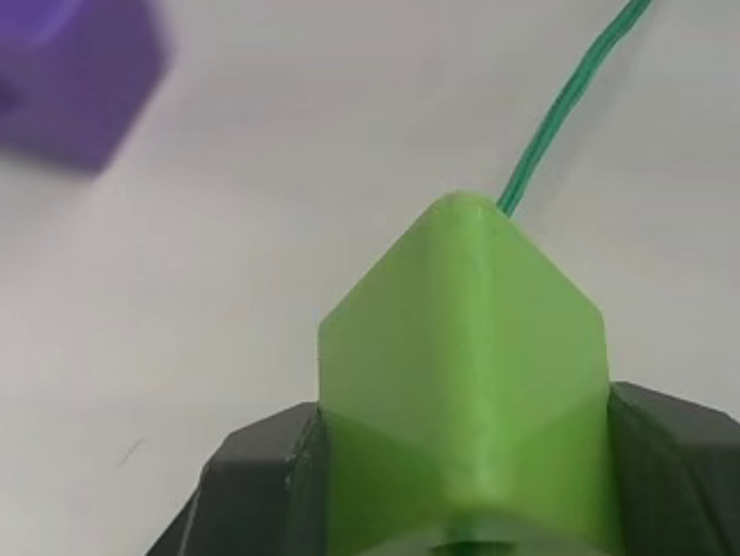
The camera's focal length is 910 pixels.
In the real world, how wide is the threaded lime block seen at (467, 387)?
A: 3 cm B: 1 cm C: 5 cm D: 2 cm
A

